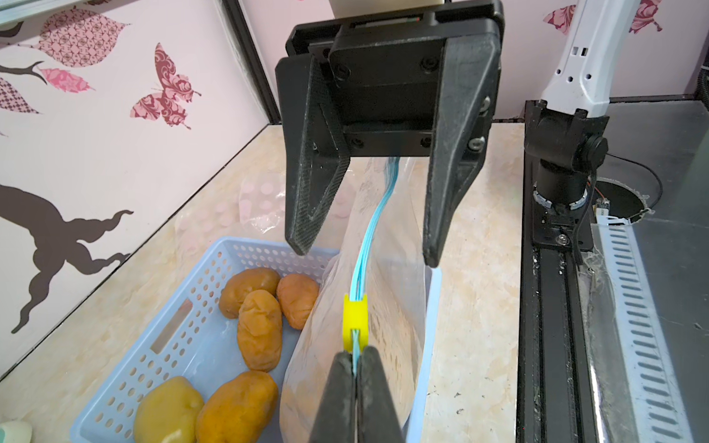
### Please tell me the depth of pixel 623,15 as seen from the camera. Give it in centimetres.
32.2 centimeters.

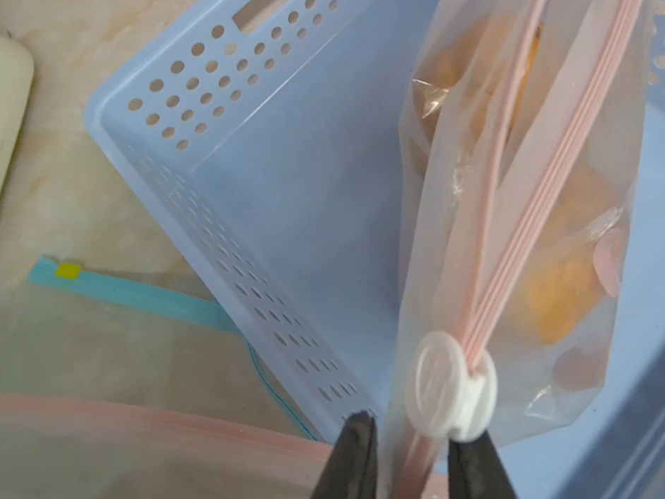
### Please tell me the depth of pixel 344,465 as seen from the camera. Give it in centimetres.
8.3 centimeters.

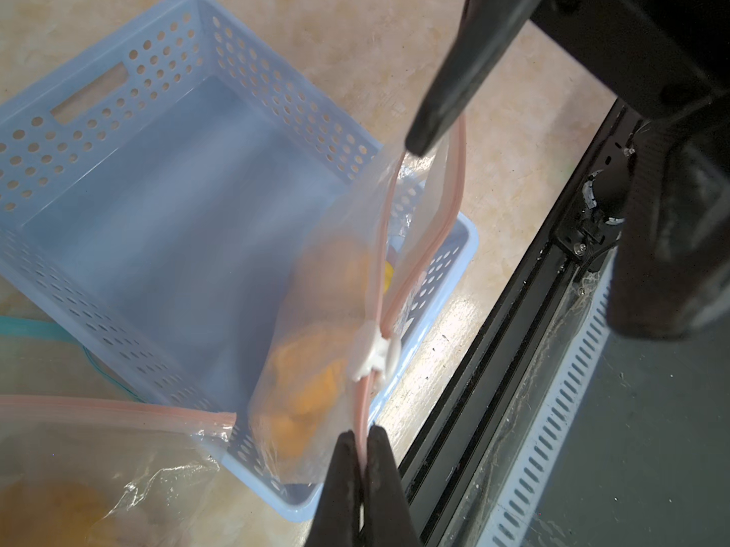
### Please tell me the depth of pixel 98,318 as seen from the camera. Give it in centimetres.
25.1 centimeters.

